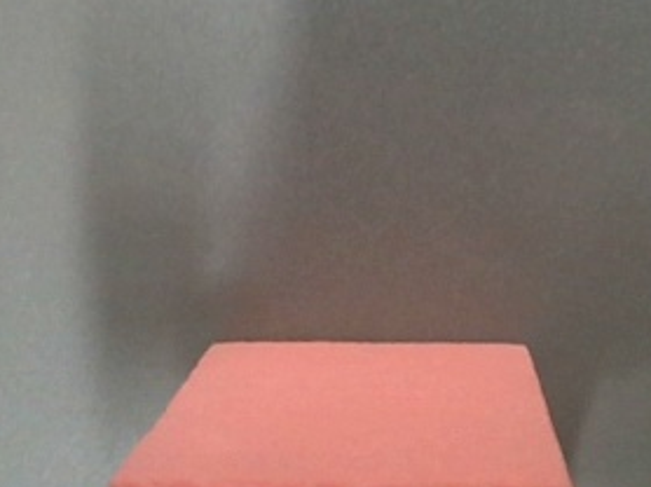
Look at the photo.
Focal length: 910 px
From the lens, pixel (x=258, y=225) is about 17 cm away.
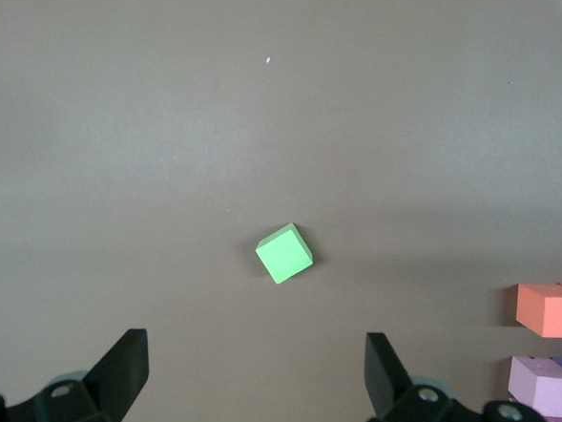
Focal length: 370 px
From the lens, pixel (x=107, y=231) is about 60 cm away.
